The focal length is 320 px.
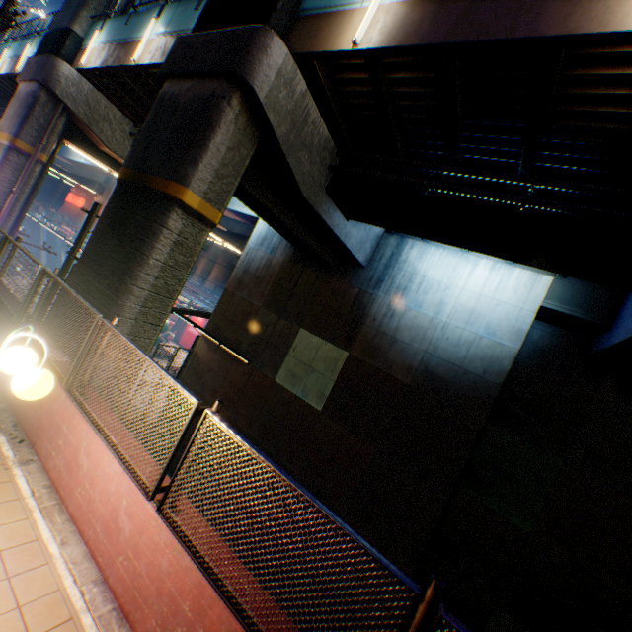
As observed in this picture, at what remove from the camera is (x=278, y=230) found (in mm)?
13383

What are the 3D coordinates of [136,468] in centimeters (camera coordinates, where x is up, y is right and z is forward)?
(-174, -204, 360)

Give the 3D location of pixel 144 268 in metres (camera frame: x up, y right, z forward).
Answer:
(1.16, -4.15, 7.66)

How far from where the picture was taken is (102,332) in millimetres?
4586

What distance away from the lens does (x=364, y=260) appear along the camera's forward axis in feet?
49.4

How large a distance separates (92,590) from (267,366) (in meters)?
13.3

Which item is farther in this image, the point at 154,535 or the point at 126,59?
the point at 126,59

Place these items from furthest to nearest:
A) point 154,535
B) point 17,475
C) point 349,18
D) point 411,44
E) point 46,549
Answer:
point 349,18, point 411,44, point 17,475, point 46,549, point 154,535

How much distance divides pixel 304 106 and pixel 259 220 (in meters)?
11.2

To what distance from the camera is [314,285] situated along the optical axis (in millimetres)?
16516

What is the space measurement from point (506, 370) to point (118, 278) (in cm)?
1294

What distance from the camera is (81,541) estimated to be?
372cm

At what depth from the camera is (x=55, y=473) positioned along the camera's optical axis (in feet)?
14.1

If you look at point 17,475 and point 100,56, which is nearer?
point 17,475

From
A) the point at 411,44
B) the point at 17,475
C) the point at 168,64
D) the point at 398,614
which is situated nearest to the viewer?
the point at 398,614

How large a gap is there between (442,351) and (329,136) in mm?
9041

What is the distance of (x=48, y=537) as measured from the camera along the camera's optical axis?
11.9ft

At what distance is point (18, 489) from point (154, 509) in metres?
2.14

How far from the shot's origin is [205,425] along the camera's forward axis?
3.29m

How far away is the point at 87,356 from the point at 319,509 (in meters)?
4.03

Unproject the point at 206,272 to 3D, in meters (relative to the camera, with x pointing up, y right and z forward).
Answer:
(9.86, -24.50, 70.94)

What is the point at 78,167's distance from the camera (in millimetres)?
41656

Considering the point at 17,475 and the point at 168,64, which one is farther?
the point at 168,64
